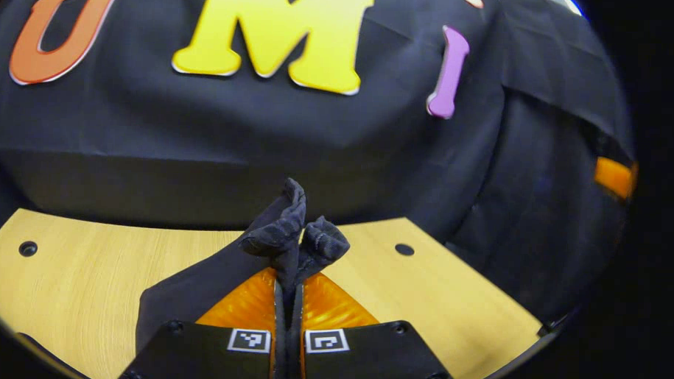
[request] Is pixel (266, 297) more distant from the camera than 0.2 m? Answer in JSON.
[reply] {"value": false}
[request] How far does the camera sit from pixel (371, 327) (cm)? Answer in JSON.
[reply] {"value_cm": 7.2}
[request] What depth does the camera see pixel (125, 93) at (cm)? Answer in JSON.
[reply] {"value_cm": 23.6}
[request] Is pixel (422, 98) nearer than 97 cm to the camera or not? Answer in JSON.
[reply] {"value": true}
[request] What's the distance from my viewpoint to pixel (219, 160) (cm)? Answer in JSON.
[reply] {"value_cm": 37.2}
